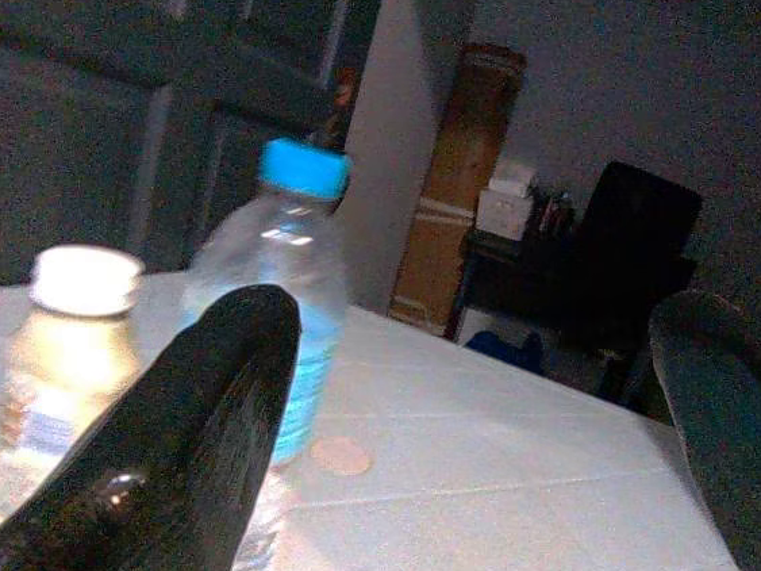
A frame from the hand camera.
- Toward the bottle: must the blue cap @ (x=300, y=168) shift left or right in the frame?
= left
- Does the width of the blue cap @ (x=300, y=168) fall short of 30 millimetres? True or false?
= true
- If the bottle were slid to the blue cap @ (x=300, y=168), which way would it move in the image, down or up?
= up
